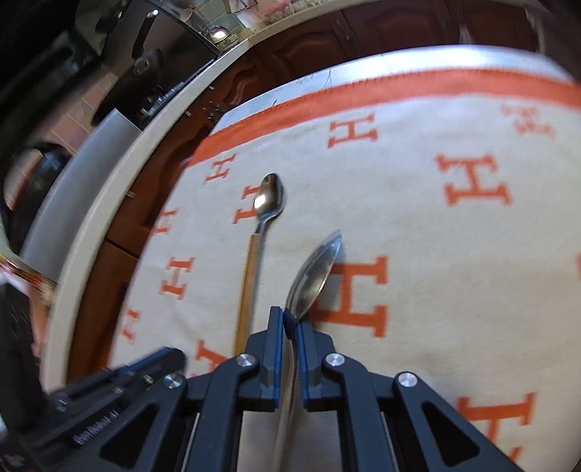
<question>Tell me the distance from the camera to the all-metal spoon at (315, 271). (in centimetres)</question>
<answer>Around 12.4 cm.</answer>
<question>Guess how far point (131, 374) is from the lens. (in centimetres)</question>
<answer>11.3 cm or so.</answer>
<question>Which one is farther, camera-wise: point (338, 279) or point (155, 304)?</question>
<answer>Point (155, 304) is farther.</answer>
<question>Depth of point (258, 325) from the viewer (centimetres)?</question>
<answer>Around 14.4 cm.</answer>
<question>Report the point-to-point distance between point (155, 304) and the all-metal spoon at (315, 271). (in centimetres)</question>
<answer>Around 19.3 cm.</answer>
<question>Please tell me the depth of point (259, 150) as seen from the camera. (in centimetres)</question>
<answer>That's 26.0 cm.</answer>
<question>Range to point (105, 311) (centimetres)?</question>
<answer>Roughly 29.4 cm.</answer>
